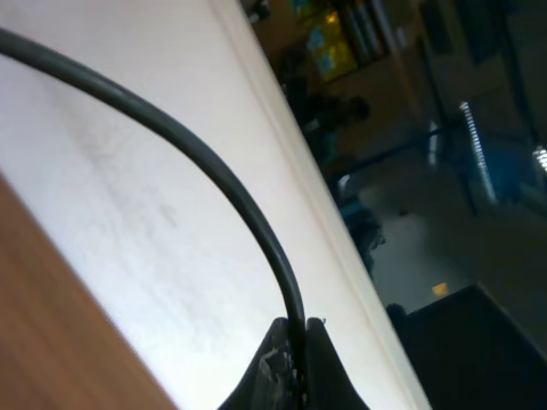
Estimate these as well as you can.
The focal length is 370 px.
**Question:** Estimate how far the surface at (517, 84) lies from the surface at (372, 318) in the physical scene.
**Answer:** 2.17 metres

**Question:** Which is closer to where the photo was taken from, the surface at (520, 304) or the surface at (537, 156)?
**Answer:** The surface at (537, 156)

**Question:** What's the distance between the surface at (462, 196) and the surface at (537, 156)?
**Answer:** 0.58 metres

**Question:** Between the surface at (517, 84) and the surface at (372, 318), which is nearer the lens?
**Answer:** The surface at (372, 318)

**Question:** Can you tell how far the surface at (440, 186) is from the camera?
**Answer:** 2.64 metres

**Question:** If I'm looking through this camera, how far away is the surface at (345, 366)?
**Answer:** 0.62 metres

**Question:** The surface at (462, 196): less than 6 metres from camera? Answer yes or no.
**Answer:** Yes

